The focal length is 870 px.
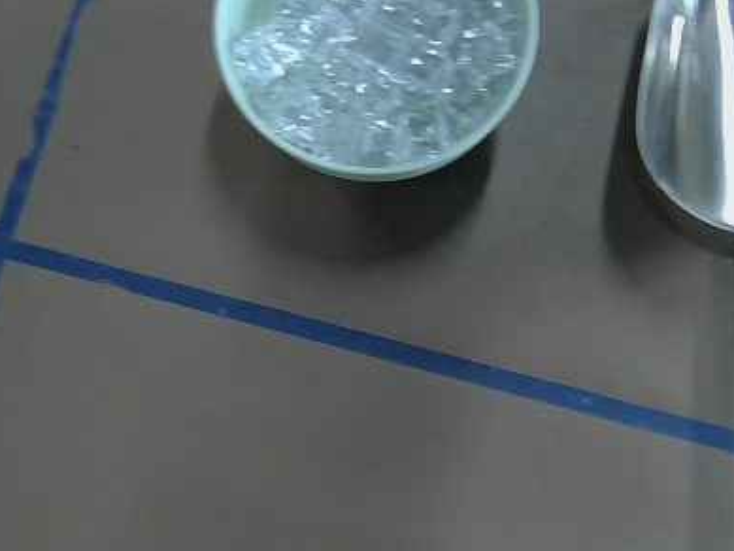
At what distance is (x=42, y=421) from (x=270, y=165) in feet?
0.52

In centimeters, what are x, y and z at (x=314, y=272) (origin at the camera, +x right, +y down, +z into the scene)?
(-2.5, -0.1, 40.5)

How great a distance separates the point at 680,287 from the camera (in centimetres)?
39.8

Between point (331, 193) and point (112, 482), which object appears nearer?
point (112, 482)

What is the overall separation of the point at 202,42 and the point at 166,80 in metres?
0.03

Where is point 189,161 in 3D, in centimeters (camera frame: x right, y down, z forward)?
(-8.5, -5.4, 42.0)

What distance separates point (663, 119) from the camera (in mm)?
391

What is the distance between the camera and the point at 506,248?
1.328 ft

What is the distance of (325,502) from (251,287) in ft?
0.34

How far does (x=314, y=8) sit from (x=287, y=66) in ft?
0.10

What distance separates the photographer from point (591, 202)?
0.41 meters

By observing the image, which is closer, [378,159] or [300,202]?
[378,159]

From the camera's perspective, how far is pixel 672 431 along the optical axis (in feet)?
1.26

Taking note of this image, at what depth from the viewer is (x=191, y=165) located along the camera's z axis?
41.9 centimetres

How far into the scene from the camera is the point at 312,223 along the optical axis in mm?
411

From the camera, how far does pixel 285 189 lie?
0.41 meters

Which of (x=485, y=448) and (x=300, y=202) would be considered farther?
(x=300, y=202)

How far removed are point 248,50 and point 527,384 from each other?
194mm

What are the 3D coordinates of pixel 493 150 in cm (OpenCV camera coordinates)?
(5.9, -5.9, 41.6)

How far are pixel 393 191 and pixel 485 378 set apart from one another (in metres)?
0.10

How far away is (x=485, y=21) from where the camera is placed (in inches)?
15.42
